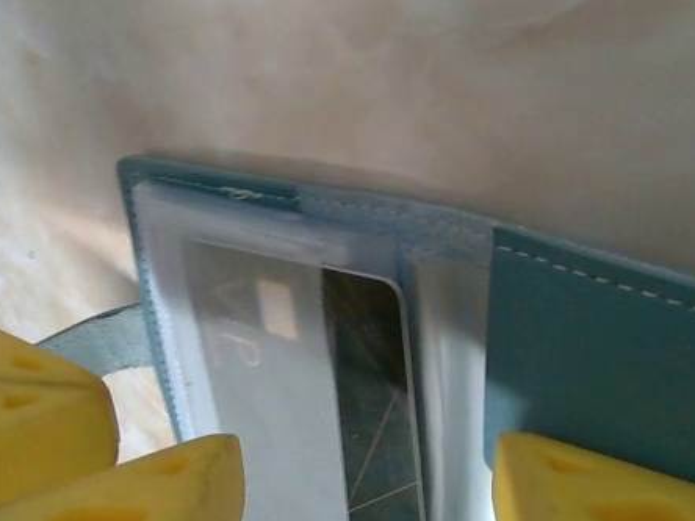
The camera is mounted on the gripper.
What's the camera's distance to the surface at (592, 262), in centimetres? 8.2 cm
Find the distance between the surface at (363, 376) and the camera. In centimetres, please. 11.3 cm
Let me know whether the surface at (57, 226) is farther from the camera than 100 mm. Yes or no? Yes
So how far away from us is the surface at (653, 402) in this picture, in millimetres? 79 mm
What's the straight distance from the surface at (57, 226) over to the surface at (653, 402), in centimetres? 17.4 cm
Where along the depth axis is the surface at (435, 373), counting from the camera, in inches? 4.2 in
